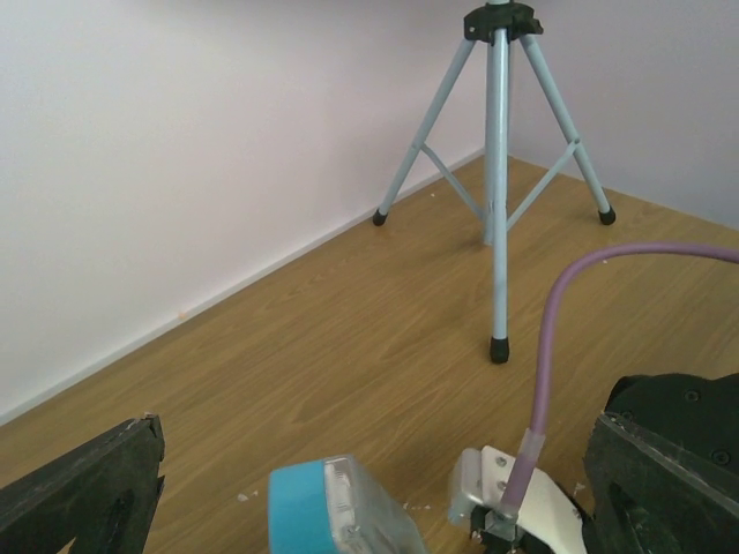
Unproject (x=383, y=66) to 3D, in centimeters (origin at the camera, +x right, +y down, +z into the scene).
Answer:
(2.3, -30.5, 63.9)

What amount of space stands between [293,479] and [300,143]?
491 mm

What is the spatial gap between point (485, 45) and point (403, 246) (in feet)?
1.282

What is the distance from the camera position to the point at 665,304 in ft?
1.617

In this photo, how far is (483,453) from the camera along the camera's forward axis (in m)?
0.260

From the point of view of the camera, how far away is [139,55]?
0.446 meters

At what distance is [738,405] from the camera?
171mm

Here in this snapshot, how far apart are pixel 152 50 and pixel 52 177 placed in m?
0.161

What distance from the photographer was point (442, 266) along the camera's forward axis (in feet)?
1.941

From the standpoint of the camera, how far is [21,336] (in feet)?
1.603

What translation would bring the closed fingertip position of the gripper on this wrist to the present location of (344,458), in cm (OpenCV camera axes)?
(-1.1, 4.8, 11.3)

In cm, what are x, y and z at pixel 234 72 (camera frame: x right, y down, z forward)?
(-15.1, -23.9, 51.3)

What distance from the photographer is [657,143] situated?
641mm

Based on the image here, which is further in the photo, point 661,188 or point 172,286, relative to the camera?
point 661,188

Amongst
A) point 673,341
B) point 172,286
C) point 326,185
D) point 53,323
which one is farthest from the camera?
point 326,185

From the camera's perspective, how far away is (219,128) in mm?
530

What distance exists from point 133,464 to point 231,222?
21.20 inches

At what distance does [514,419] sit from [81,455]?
1.300ft

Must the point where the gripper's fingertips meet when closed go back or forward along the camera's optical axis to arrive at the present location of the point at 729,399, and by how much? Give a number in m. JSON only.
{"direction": "forward", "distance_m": 0.079}

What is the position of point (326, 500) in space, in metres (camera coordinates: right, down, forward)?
(-0.018, 0.094, 0.194)

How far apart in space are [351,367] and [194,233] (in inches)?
10.40

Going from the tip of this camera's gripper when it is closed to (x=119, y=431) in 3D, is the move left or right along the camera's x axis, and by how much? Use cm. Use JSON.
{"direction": "left", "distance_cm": 4.7}

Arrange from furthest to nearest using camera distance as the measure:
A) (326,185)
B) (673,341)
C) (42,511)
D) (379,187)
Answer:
(379,187) → (326,185) → (673,341) → (42,511)

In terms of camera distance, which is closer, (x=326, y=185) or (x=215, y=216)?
(x=215, y=216)

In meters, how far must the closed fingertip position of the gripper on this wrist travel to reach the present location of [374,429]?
0.345

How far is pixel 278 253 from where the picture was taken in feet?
2.177
